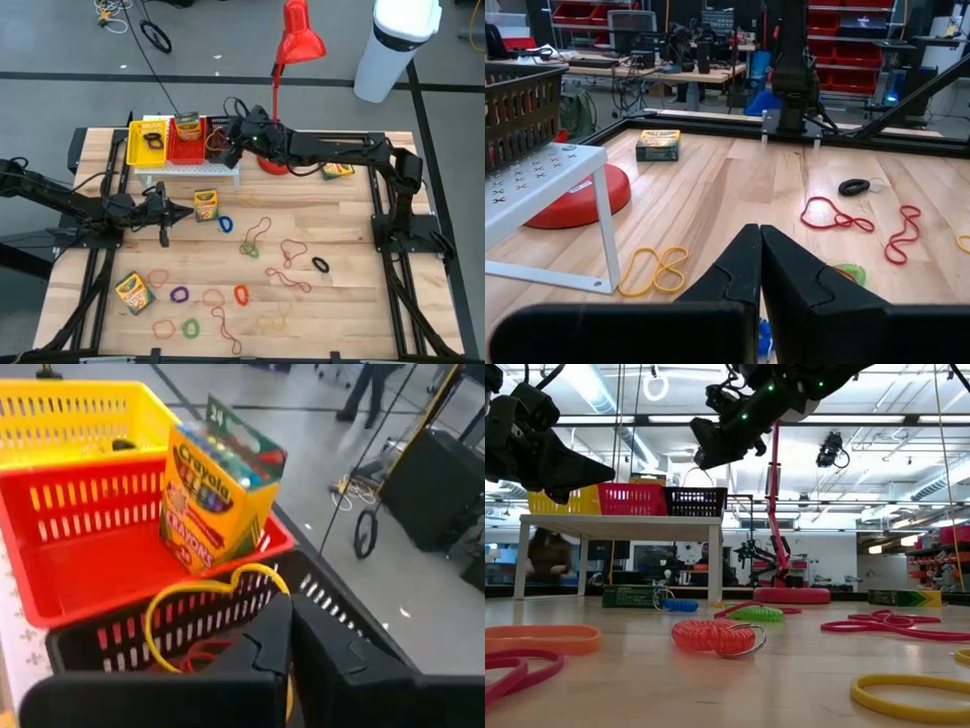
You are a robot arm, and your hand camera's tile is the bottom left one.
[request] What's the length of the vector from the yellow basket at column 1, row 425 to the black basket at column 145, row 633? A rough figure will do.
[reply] 0.23 meters
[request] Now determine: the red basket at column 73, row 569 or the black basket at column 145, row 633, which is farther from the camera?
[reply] the red basket
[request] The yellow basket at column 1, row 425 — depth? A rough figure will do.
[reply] 0.26 meters
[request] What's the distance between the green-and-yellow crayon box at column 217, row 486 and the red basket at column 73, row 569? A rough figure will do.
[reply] 0.12 meters
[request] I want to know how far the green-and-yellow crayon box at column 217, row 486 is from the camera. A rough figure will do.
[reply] 0.19 meters
